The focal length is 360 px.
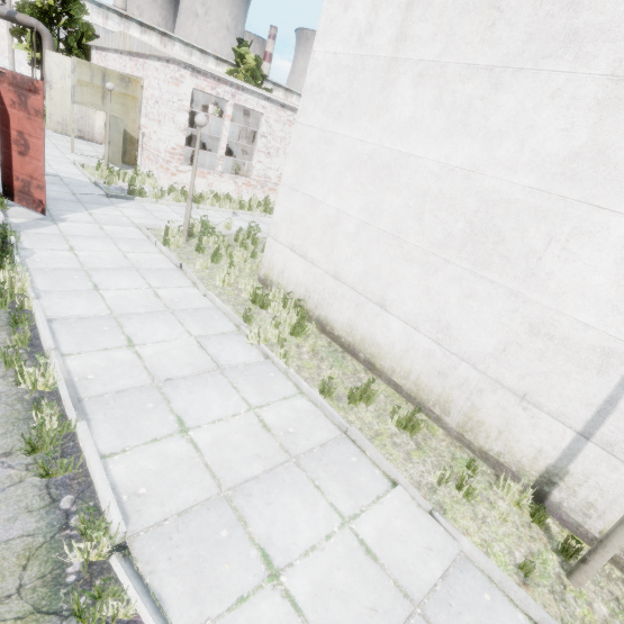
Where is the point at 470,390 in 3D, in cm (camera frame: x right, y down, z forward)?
(255, 126, 571)

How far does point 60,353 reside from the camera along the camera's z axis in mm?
4998

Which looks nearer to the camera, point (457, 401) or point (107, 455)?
point (107, 455)

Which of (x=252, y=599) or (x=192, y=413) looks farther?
(x=192, y=413)

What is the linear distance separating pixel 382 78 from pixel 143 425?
22.2 feet

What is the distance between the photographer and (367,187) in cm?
686

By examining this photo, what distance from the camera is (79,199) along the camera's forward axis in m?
11.6

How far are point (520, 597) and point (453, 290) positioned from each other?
3.94 metres

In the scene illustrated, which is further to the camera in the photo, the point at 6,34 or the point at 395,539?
the point at 6,34

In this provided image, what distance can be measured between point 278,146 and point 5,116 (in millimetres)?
12428

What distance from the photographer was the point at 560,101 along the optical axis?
4565mm

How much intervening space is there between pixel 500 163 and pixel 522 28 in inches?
67.1

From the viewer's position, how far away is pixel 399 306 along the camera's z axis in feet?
21.5

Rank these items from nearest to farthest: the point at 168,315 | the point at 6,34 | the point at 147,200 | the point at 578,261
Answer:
the point at 578,261 < the point at 168,315 < the point at 147,200 < the point at 6,34

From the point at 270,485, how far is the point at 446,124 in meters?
5.81

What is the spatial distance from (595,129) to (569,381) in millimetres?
3172

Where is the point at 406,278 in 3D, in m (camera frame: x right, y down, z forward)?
(1.69, -0.60, 6.40)

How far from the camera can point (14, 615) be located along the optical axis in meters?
2.64

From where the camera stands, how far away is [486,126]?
17.2 ft

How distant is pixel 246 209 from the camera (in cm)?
1750

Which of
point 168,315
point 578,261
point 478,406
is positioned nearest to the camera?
point 578,261

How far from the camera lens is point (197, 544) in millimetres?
3406

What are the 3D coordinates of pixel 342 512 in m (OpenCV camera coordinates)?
(0.36, 2.32, 4.14)
